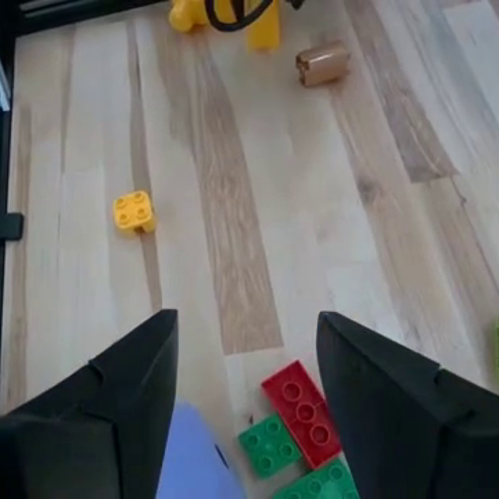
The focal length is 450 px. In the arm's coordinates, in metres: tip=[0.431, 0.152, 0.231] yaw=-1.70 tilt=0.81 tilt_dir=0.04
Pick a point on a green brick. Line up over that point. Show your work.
Green brick: pixel (266, 441)
Where the gripper would land: (277, 411)
Offset right in the picture ≈ -0.008 m
Offset up in the picture ≈ -0.019 m
Picture right, in the arm's axes = (cos(yaw), sin(yaw)) = (cos(-1.70), sin(-1.70)) = (-0.129, -0.992)
Picture up, in the arm's axes = (-sin(yaw), cos(yaw)) = (0.992, -0.129)
Move = offset right × picture right + offset up × picture up = -0.008 × (-0.129, -0.992) + (-0.019) × (0.992, -0.129) = (-0.018, 0.010) m
Target = tip + move = (0.431, 0.152) + (-0.018, 0.010) = (0.413, 0.162) m
Distance to move = √((-0.018)² + 0.010²) = 0.021 m
Lined up before moving (within 0.02 m)? 0.021 ≥ 0.02, so no
